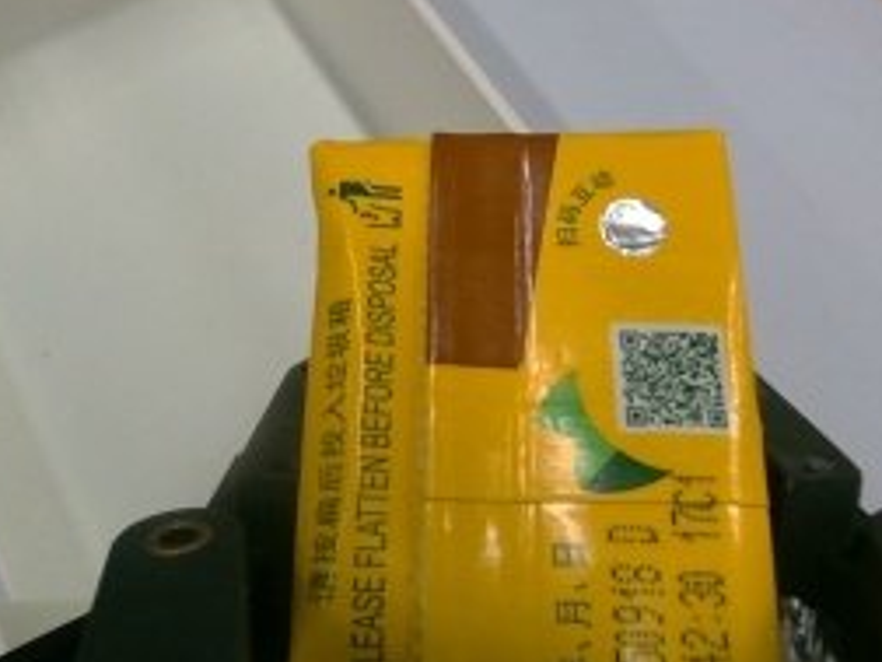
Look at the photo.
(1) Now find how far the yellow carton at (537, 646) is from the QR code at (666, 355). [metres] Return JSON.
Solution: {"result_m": 0.031}
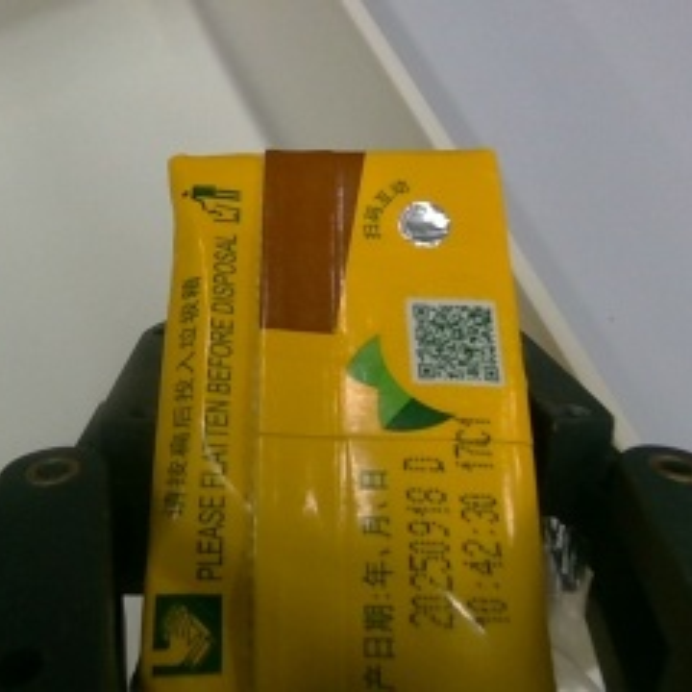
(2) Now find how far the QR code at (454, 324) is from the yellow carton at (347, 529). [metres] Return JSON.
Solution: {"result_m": 0.028}
